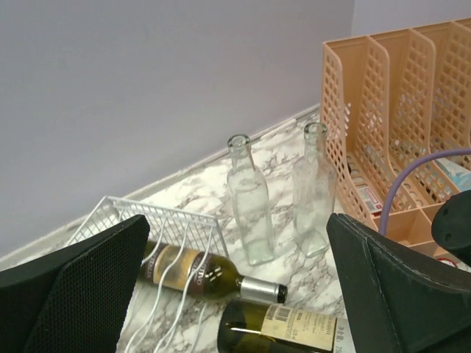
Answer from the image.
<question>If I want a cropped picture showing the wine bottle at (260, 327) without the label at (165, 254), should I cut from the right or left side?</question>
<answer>left</answer>
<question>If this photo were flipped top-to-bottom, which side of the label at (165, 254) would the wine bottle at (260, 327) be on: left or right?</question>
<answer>right</answer>
